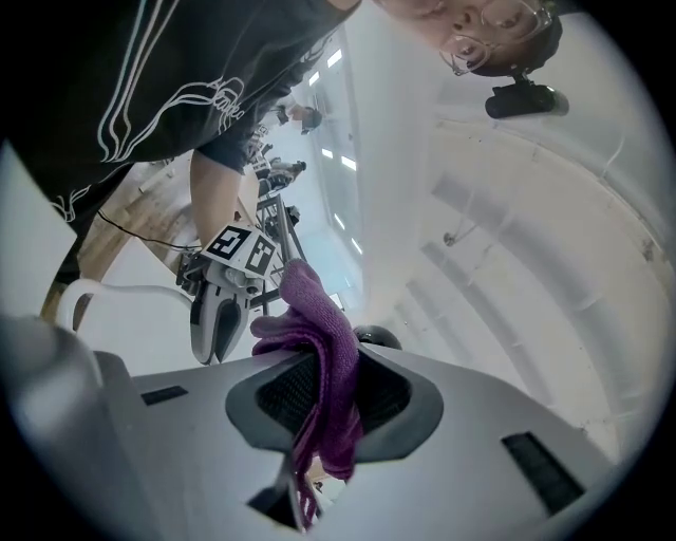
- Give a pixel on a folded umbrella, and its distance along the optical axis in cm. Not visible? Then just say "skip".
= skip
